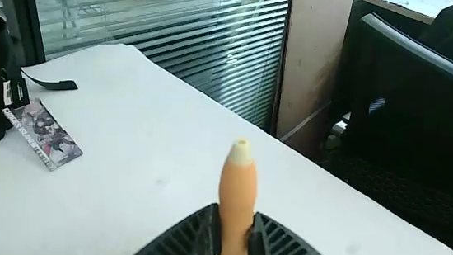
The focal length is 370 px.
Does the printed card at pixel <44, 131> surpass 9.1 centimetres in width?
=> No.
